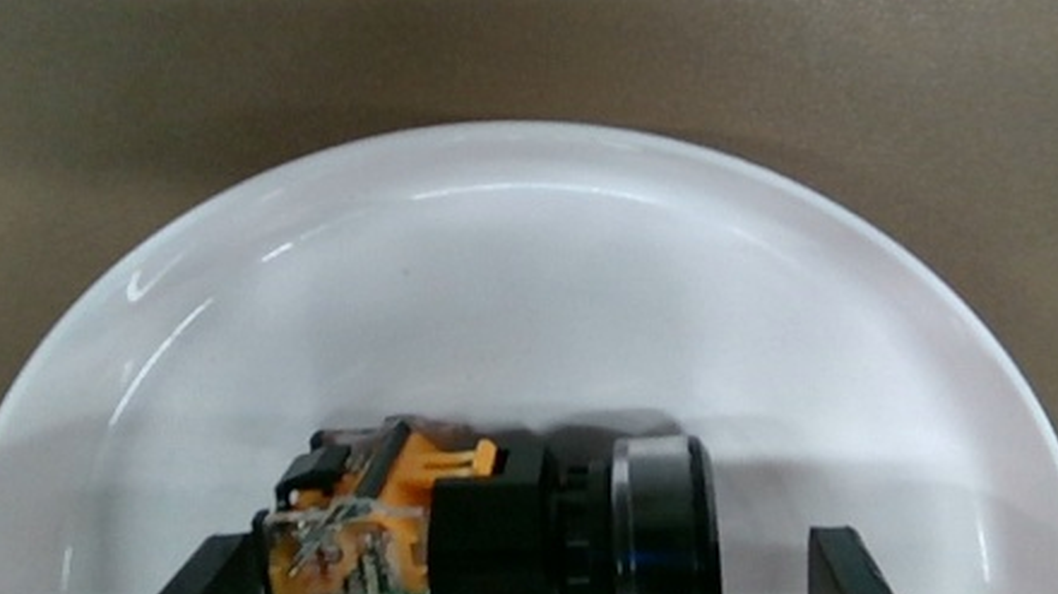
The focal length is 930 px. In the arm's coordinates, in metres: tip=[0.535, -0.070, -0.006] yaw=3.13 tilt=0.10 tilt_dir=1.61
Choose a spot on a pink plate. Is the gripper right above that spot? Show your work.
Pink plate: pixel (515, 253)
Going straight down, the gripper lands at: (532, 546)
Gap right in the picture: about -0.002 m
Gap up in the picture: about 0.054 m
Picture right, in the arm's axes = (cos(yaw), sin(yaw)) = (cos(3.13), sin(3.13)) = (-1.000, 0.012)
Picture up, in the arm's axes = (-sin(yaw), cos(yaw)) = (-0.012, -1.000)
Move = gap right * picture right + gap up * picture up = -0.002 * (-1.000, 0.012) + 0.054 * (-0.012, -1.000) = (0.001, -0.054) m
Goal = tip + move = (0.535, -0.070) + (0.001, -0.054) = (0.536, -0.124) m
Distance to move = sqrt(0.001^2 + (-0.054)^2) = 0.054 m
Lined up (within 0.02 m)? 0.054 >= 0.02, so no
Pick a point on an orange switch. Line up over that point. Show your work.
Orange switch: pixel (467, 566)
Going straight down, the gripper lands at: (532, 546)
Gap right in the picture: about -0.008 m
Gap up in the picture: about 0.014 m (as if seen from straight overhead; perspective puts the point's pixel below the landing spot)
Picture right, in the arm's axes = (cos(yaw), sin(yaw)) = (cos(3.13), sin(3.13)) = (-1.000, 0.012)
Picture up, in the arm's axes = (-sin(yaw), cos(yaw)) = (-0.012, -1.000)
Move = gap right * picture right + gap up * picture up = -0.008 * (-1.000, 0.012) + 0.014 * (-0.012, -1.000) = (0.008, -0.014) m
Goal = tip + move = (0.535, -0.070) + (0.008, -0.014) = (0.543, -0.084) m
Distance to move = sqrt(0.008^2 + (-0.014)^2) = 0.016 m
Lined up before the move (within 0.02 m)? 0.016 < 0.02, so yes
